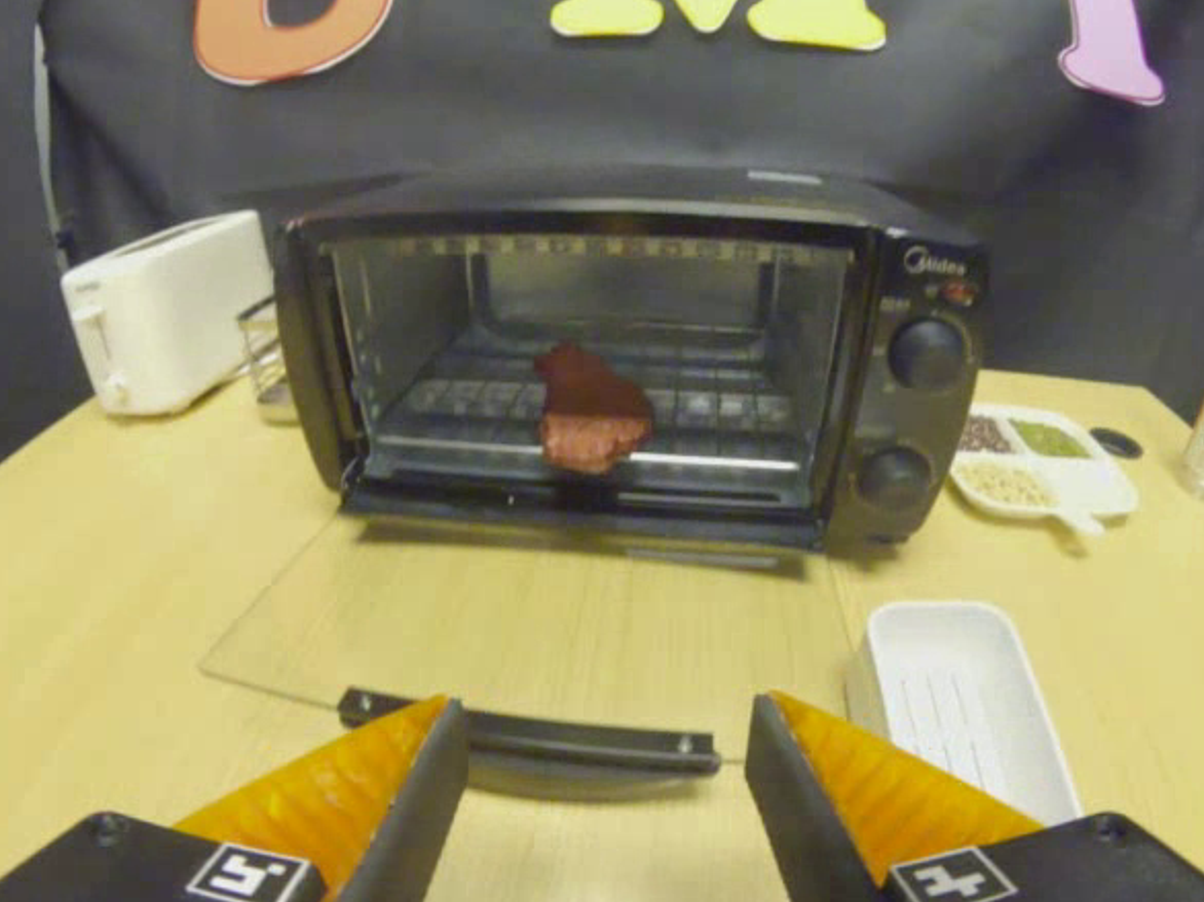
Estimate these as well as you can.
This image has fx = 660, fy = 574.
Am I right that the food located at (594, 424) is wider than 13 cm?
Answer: No.
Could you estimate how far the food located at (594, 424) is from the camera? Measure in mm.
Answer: 351
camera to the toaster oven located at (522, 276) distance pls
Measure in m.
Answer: 0.527
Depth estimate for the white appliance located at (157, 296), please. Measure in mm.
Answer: 443
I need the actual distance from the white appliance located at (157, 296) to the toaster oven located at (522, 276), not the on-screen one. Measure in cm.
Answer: 32.1
